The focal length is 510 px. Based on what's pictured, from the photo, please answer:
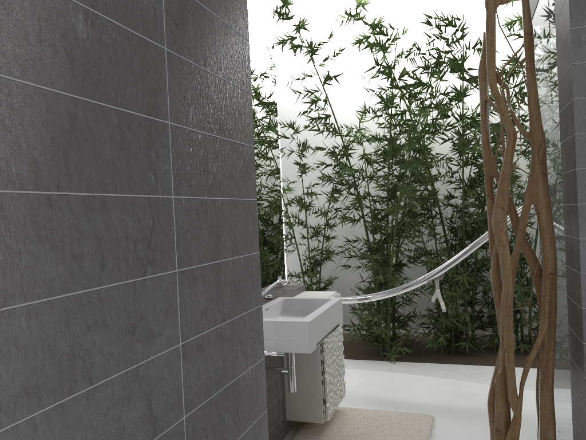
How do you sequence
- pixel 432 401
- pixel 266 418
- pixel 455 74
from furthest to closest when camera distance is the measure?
pixel 455 74 > pixel 432 401 > pixel 266 418

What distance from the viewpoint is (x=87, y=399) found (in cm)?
69

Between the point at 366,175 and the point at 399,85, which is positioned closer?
the point at 366,175

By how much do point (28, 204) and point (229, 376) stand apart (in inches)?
24.7

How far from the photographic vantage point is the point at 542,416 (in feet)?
6.88

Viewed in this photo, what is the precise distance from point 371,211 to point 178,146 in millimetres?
4670

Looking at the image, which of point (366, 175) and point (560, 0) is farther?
point (366, 175)

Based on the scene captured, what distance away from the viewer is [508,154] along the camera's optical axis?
2.08 m

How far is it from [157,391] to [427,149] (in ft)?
18.0

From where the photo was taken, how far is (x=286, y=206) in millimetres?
6239

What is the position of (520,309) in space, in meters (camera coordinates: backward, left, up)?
(-5.34, -2.39, -0.94)

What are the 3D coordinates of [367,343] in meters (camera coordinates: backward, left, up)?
(-5.93, -0.87, -1.44)

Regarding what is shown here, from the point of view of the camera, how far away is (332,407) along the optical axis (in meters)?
3.11

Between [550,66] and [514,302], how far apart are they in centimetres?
360

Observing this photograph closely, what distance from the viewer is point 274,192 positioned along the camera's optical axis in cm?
342

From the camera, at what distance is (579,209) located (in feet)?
6.35

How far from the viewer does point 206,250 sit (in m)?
1.02

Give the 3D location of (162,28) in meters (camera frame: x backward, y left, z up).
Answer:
(-0.91, 0.23, 0.34)

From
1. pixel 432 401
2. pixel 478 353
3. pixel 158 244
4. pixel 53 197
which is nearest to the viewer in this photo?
pixel 53 197

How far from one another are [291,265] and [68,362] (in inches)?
238

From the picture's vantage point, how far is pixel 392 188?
5.55 metres

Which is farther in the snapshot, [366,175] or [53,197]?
[366,175]

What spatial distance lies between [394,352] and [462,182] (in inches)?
74.8
